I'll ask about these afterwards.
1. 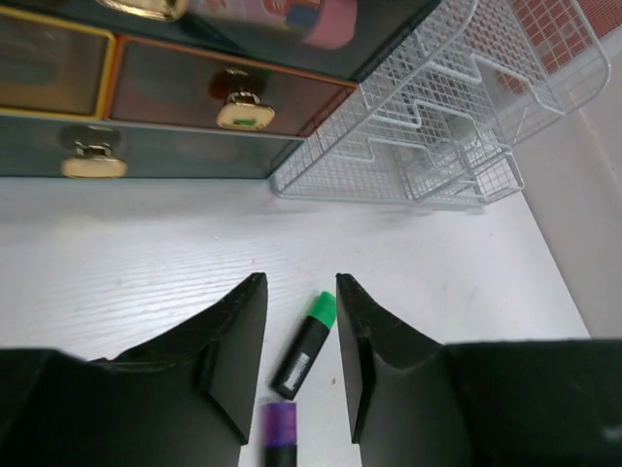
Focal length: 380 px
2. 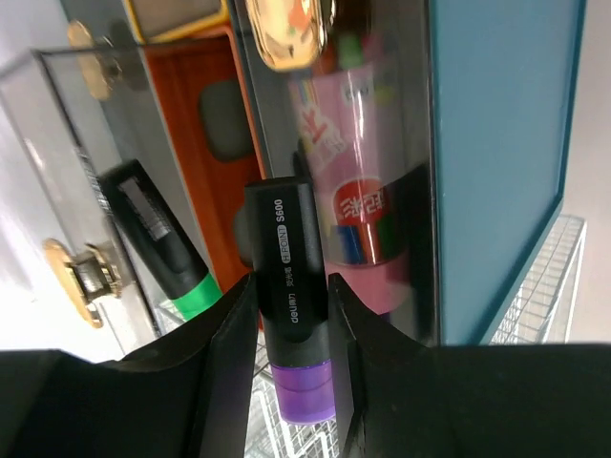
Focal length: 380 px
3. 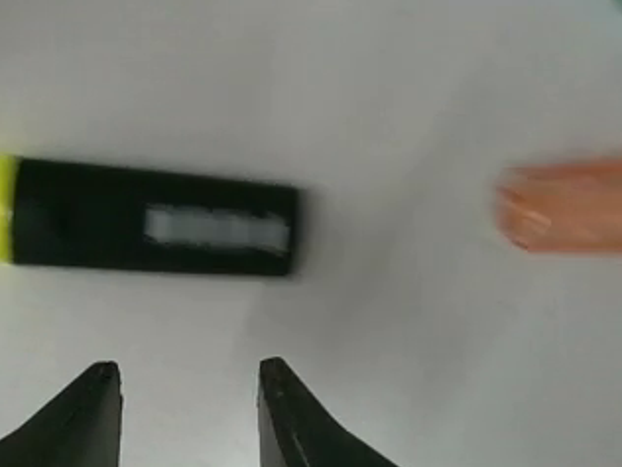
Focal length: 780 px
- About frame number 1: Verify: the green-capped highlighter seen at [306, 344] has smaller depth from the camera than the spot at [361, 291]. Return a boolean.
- False
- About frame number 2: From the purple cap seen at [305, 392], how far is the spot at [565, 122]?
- 266 mm.
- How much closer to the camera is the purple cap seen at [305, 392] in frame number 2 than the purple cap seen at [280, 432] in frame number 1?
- 161 mm.
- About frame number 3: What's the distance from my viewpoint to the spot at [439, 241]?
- 207 mm.
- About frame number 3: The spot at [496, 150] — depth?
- 205 mm.
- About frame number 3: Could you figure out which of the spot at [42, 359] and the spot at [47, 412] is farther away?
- The spot at [42, 359].
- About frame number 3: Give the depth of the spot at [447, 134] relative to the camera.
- 204 mm.
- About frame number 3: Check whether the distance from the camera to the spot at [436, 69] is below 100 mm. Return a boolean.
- False
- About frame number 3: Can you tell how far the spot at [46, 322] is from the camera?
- 200 mm.
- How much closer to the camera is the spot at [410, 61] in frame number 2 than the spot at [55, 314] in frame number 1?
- 149 mm.
